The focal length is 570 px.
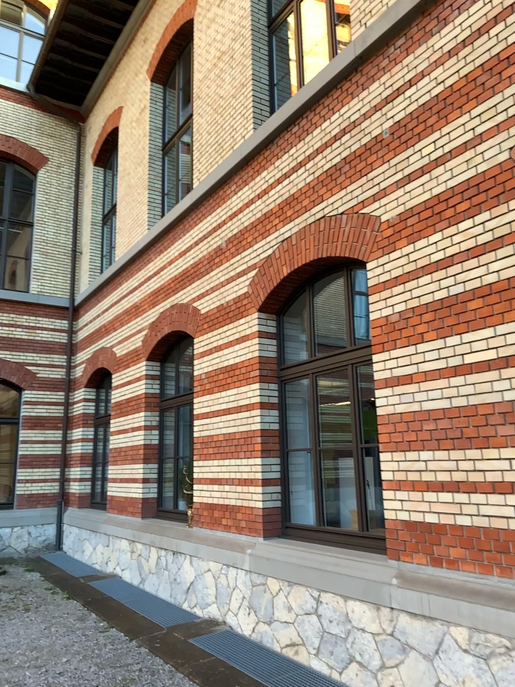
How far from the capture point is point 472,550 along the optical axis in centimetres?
367

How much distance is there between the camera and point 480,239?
12.6ft

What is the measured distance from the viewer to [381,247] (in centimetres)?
463

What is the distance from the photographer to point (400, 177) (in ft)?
14.9

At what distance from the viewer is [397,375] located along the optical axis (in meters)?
4.35

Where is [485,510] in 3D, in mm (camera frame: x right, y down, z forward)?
(1450, 1099, 3607)

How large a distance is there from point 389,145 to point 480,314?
5.62 feet

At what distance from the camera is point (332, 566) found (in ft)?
15.1

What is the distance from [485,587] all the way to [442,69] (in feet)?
11.9

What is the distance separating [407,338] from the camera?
4.31 metres

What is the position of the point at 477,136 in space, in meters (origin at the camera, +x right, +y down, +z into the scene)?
(1.53, -1.38, 3.94)

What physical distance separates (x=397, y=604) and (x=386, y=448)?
1.08m

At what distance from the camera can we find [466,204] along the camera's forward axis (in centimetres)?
397

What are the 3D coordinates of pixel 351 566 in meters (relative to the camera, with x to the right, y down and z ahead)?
(0.75, 1.81, 4.48)

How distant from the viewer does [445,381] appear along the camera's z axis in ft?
13.0
